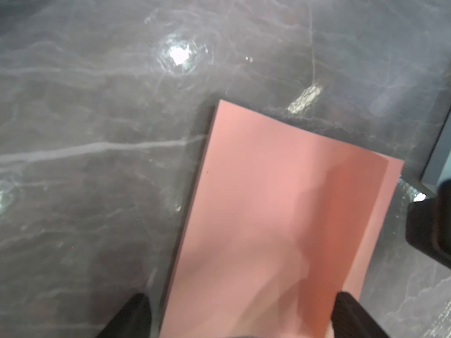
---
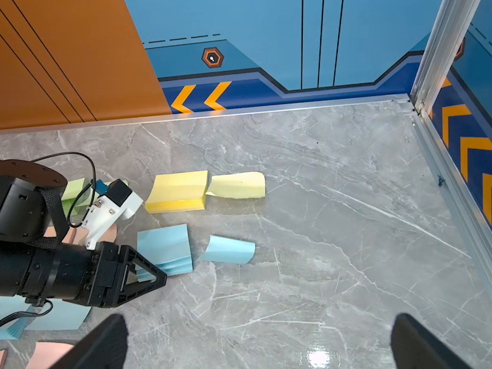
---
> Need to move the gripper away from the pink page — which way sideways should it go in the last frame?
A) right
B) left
A)
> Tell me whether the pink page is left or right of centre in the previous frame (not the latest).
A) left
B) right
B)
